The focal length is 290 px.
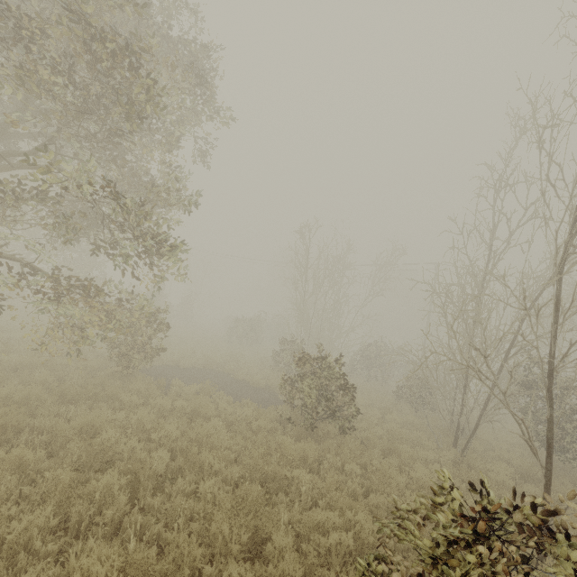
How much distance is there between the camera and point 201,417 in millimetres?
8297

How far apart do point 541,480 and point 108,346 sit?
50.5ft

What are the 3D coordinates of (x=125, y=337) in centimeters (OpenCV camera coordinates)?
(-606, 183, 1075)

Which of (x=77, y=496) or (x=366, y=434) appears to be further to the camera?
(x=366, y=434)

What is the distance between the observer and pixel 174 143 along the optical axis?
8695 mm

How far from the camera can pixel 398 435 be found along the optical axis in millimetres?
9789

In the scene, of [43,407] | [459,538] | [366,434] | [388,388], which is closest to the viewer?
[459,538]

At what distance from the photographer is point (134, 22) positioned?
27.6 feet

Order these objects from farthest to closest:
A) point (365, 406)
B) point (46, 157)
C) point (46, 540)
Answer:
point (365, 406)
point (46, 157)
point (46, 540)

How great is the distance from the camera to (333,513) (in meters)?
4.93

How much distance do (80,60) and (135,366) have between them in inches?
342

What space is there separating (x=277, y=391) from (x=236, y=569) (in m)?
10.7

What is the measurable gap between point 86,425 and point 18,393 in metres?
2.01

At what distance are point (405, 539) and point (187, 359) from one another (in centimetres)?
1445

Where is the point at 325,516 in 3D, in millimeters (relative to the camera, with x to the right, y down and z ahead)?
(609, 3794, 4809)

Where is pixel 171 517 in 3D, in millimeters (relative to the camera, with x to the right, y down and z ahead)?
(-1846, 3614, 4562)

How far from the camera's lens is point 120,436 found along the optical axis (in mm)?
5938

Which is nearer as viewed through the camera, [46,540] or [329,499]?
[46,540]

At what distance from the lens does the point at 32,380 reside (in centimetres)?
763

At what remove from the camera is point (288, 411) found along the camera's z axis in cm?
1050

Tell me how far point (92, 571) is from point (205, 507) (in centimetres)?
170

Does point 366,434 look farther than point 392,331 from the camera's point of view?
No

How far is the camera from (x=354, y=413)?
9.08m
